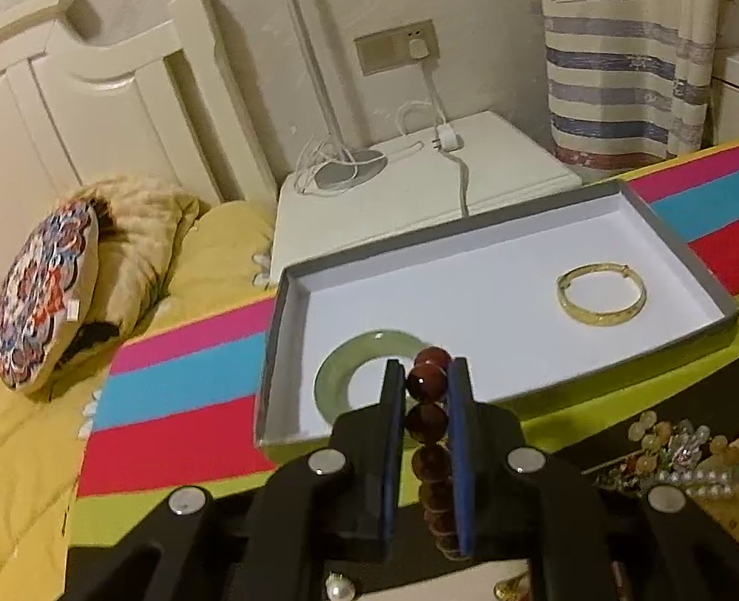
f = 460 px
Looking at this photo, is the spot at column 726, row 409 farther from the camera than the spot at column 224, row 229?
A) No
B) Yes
A) No
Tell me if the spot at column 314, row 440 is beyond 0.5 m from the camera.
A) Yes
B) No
B) No
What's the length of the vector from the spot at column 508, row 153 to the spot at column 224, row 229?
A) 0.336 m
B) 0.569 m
B) 0.569 m
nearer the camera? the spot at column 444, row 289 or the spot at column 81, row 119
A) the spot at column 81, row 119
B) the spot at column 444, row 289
B) the spot at column 444, row 289
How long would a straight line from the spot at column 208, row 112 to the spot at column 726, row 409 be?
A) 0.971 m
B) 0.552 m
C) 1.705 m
A) 0.971 m
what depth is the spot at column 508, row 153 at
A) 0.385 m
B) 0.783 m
B) 0.783 m
